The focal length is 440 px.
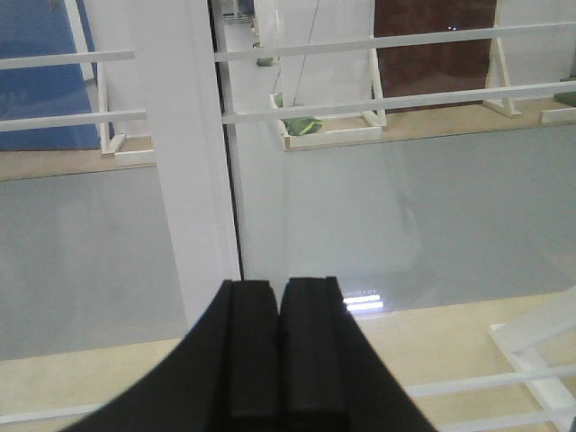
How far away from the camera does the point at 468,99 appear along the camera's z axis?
0.504 metres

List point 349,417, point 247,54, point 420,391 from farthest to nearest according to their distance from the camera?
1. point 420,391
2. point 247,54
3. point 349,417

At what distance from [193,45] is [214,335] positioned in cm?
39.4

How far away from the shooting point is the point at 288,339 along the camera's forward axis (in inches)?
3.54

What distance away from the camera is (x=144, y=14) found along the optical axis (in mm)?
423

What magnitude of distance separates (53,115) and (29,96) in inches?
1.14

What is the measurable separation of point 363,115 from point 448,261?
0.274m

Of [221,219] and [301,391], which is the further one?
[221,219]

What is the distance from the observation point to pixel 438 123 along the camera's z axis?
514mm

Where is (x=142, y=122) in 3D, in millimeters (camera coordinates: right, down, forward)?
(-154, -86, 492)

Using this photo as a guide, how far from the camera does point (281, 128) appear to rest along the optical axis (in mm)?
502

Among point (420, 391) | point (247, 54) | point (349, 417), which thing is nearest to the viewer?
point (349, 417)

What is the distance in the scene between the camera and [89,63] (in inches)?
17.71

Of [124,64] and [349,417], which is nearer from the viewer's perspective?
[349,417]

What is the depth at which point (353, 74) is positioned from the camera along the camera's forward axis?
0.481 m

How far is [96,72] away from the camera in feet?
1.488

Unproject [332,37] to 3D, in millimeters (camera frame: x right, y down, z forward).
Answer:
(53, -170, 460)

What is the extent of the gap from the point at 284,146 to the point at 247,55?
4.51 inches

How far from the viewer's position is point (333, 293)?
107mm

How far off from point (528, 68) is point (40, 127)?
1.774 ft

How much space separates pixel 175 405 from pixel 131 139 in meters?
0.464

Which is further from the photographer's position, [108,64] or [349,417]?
[108,64]

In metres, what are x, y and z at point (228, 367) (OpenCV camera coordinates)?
(-0.010, 0.031, 0.083)
